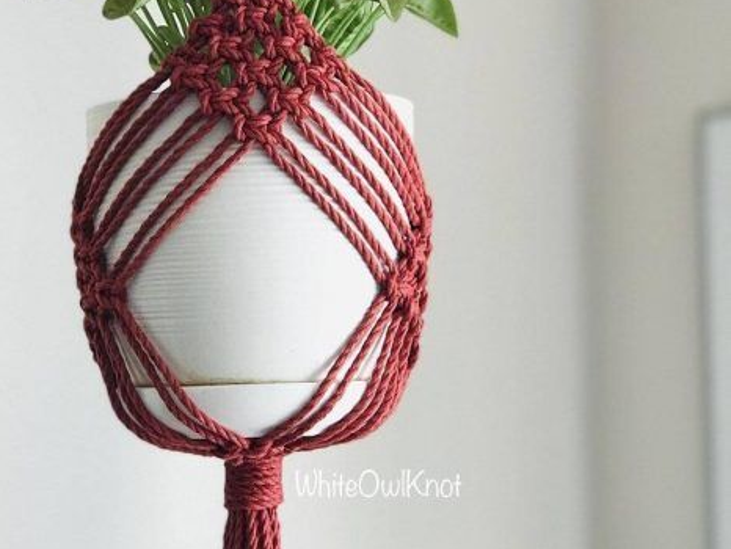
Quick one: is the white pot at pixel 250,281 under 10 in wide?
Yes.
